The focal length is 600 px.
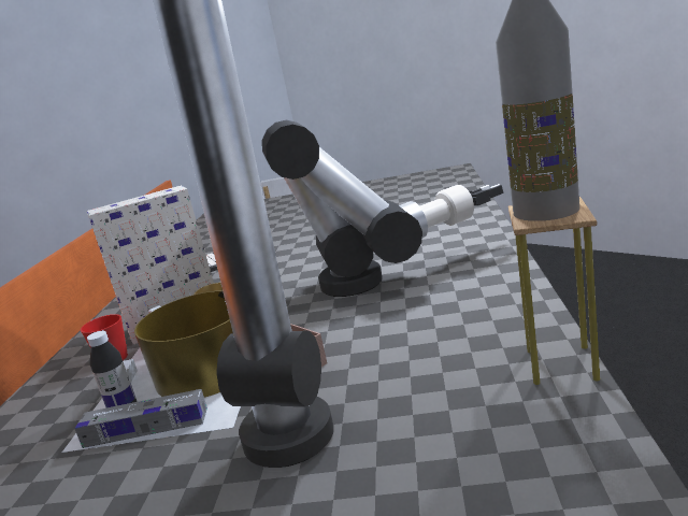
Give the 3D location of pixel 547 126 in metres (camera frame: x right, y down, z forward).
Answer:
(0.255, -0.165, 0.754)

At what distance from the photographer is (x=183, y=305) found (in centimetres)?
115.9

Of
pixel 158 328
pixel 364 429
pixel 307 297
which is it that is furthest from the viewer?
pixel 307 297

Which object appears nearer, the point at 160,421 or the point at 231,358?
the point at 231,358

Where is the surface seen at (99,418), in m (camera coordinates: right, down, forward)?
(-0.382, 0.251, 0.939)

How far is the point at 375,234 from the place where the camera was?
3.964 ft

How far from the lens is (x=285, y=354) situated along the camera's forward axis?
76.8cm

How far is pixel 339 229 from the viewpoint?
1279mm

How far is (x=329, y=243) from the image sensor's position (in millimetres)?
1271

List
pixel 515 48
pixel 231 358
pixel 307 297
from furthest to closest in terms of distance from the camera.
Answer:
1. pixel 307 297
2. pixel 231 358
3. pixel 515 48

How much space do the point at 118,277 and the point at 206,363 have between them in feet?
1.195

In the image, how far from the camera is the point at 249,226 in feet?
2.414

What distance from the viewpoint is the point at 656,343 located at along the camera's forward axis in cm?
258.8

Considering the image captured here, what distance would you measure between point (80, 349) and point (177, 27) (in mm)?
883

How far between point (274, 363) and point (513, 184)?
39.8 centimetres

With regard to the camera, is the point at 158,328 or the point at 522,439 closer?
the point at 522,439

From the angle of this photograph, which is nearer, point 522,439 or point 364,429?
point 522,439

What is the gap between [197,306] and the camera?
1.167 m

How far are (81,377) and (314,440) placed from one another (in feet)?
1.995

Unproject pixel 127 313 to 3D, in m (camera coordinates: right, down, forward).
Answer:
(-0.455, 0.116, 1.263)

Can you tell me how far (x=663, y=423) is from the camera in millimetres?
2112

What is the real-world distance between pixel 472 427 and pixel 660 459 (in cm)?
22.3

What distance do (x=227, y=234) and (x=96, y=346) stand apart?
0.399m
